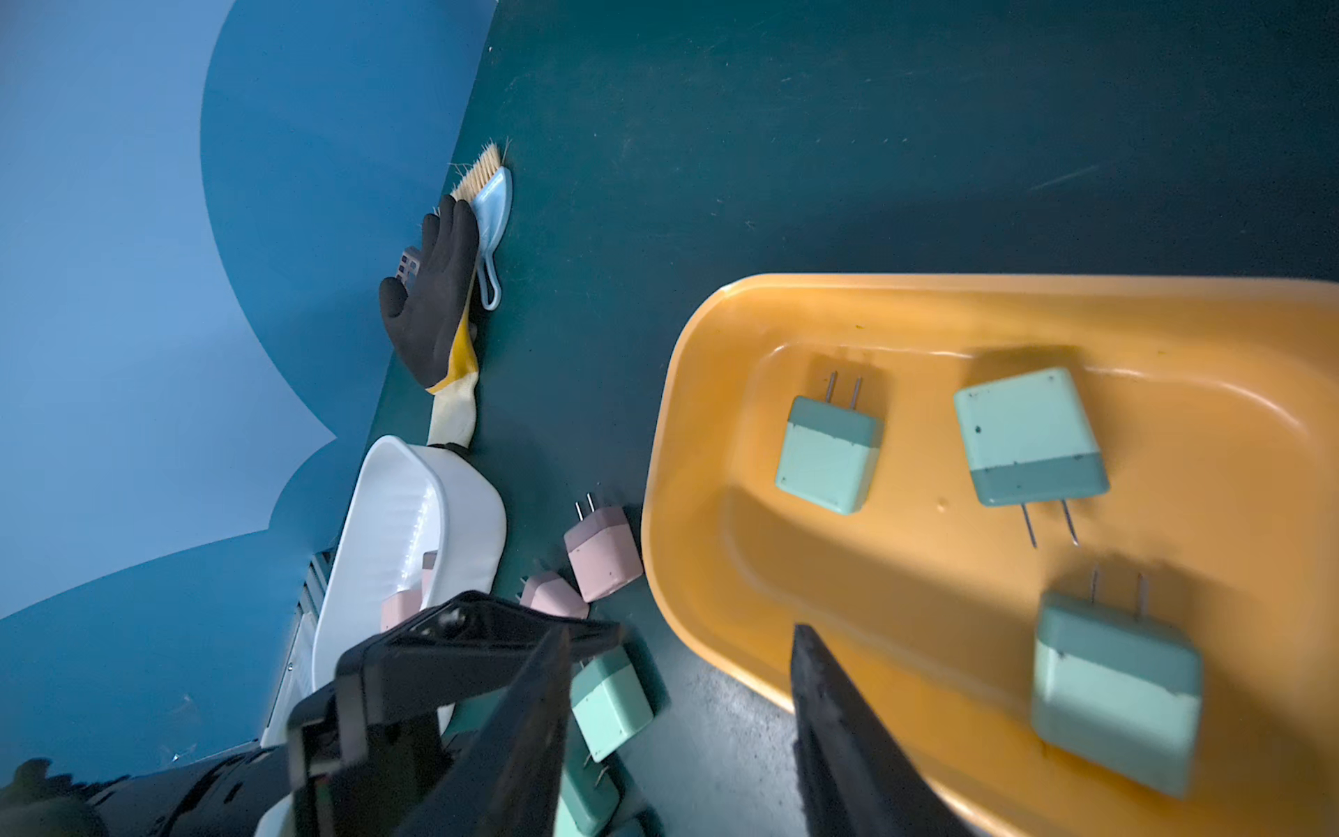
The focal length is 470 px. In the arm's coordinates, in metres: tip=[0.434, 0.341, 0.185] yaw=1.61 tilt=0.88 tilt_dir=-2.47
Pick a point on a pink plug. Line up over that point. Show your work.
Pink plug: pixel (602, 547)
Going straight down, the gripper lands at: (693, 669)
Offset right in the image ≈ -0.163 m
Offset up in the image ≈ 0.004 m
Image right, in the arm's axes = (cos(yaw), sin(yaw)) = (cos(1.61), sin(1.61)) = (-0.039, 0.999)
Image up, in the arm's axes = (-sin(yaw), cos(yaw)) = (-0.999, -0.039)
Move = offset right × image right + offset up × image up = -0.163 × (-0.039, 0.999) + 0.004 × (-0.999, -0.039) = (0.002, -0.163) m
New position = tip + move = (0.434, 0.341) + (0.002, -0.163) = (0.436, 0.178) m
Distance to move = √(0.002² + (-0.163)²) = 0.163 m
Lined up to begin with (within 0.02 m)? 0.163 ≥ 0.02, so no
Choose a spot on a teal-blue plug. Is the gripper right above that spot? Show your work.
Teal-blue plug: pixel (1034, 457)
Going straight down, the gripper lands at: (693, 669)
Offset right in the image ≈ 0.064 m
Offset up in the image ≈ 0.048 m
Image right, in the arm's axes = (cos(yaw), sin(yaw)) = (cos(1.61), sin(1.61)) = (-0.039, 0.999)
Image up, in the arm's axes = (-sin(yaw), cos(yaw)) = (-0.999, -0.039)
Move = offset right × image right + offset up × image up = 0.064 × (-0.039, 0.999) + 0.048 × (-0.999, -0.039) = (-0.050, 0.062) m
New position = tip + move = (0.434, 0.341) + (-0.050, 0.062) = (0.384, 0.403) m
Distance to move = √((-0.050)² + 0.062²) = 0.080 m
Lined up (within 0.02 m)? 0.080 ≥ 0.02, so no
